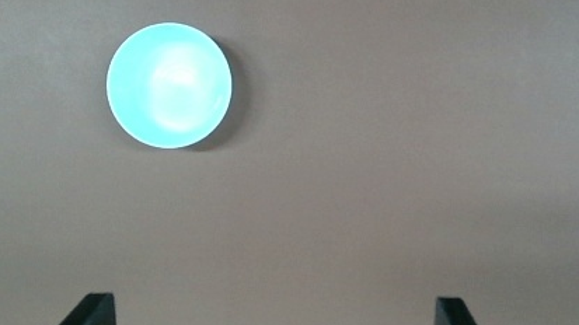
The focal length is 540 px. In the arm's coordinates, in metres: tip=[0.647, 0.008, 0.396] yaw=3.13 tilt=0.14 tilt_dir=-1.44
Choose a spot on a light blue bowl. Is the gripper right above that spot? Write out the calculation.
Light blue bowl: at (167, 74)
Spot straight below the gripper: (310, 176)
Offset right in the picture ≈ -0.144 m
Offset up in the picture ≈ 0.106 m
Picture right, in the arm's axes = (cos(yaw), sin(yaw)) = (cos(3.13), sin(3.13)) = (-1.000, 0.012)
Picture up, in the arm's axes = (-sin(yaw), cos(yaw)) = (-0.012, -1.000)
Move = offset right × picture right + offset up × picture up = -0.144 × (-1.000, 0.012) + 0.106 × (-0.012, -1.000) = (0.143, -0.108) m
Target = tip + move = (0.647, 0.008) + (0.143, -0.108) = (0.790, -0.100) m
Distance to move = √(0.143² + (-0.108)²) = 0.179 m
Lined up (within 0.02 m)? 0.179 ≥ 0.02, so no
